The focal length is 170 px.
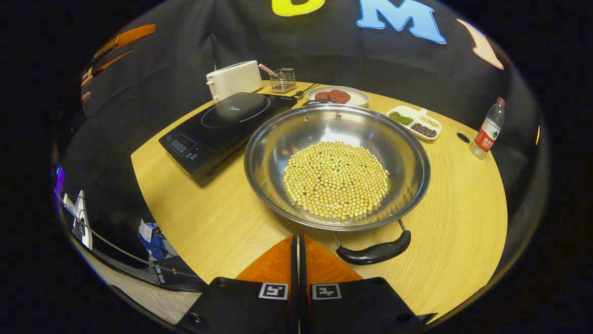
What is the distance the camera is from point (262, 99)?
434mm

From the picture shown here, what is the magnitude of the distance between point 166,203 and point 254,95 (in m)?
0.425

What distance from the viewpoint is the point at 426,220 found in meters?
0.192

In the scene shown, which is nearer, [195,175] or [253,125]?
[195,175]

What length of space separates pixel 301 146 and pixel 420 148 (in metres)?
0.210

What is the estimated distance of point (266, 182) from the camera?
0.754 feet

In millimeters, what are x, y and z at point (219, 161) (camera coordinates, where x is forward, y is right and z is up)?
(281, -140, 12)

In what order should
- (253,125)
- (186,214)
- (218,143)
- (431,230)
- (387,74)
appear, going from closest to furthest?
1. (431,230)
2. (186,214)
3. (218,143)
4. (253,125)
5. (387,74)

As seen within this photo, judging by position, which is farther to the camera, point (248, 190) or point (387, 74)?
point (387, 74)

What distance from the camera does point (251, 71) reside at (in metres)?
0.553

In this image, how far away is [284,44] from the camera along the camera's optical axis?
608mm

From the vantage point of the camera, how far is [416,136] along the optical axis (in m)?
0.352

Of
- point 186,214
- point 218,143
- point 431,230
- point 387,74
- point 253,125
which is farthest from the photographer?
point 387,74

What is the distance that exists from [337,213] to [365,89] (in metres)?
0.641

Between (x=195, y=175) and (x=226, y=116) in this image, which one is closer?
(x=195, y=175)

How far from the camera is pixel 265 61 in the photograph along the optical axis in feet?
2.345

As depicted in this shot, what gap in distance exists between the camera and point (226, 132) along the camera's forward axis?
1.030ft

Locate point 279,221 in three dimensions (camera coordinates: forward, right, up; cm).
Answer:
(22.5, -2.4, -8.9)

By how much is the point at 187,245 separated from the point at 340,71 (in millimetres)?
824

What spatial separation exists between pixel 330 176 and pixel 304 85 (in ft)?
1.977

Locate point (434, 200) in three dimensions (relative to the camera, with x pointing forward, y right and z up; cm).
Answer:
(21.5, 24.6, -6.7)

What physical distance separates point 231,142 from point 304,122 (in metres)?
0.144

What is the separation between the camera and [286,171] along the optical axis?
27.5cm
